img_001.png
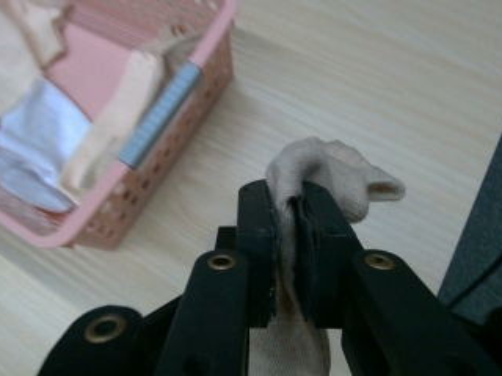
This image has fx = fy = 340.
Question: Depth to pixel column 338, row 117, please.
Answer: Looks like 296 mm.

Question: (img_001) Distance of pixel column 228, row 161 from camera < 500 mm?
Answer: Yes

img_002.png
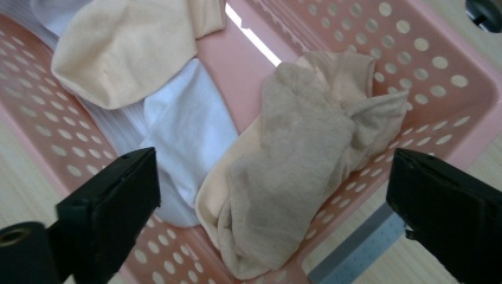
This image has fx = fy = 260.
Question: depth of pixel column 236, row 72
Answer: 217 mm or so.

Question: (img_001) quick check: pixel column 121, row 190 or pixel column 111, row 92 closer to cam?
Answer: Pixel column 121, row 190, I think.

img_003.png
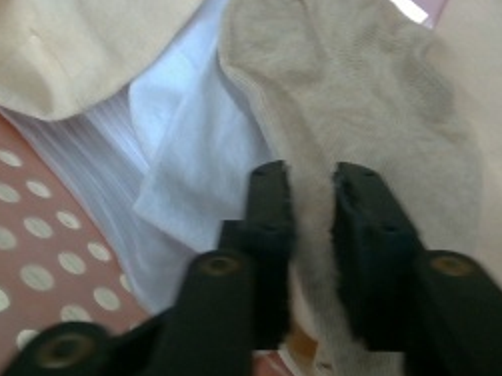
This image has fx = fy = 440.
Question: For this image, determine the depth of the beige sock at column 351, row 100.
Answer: It's roughly 123 mm from the lens.

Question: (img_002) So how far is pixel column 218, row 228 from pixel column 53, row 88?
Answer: Looks like 161 mm.

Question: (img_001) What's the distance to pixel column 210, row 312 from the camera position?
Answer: That's 57 mm.

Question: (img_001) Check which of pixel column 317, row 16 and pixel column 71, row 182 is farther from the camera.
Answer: Pixel column 317, row 16 is the farther one.

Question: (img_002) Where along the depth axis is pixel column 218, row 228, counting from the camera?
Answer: Depth: 181 mm.

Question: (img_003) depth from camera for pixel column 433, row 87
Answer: Its depth is about 128 mm.

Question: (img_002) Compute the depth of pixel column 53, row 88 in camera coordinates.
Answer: 191 mm or so.

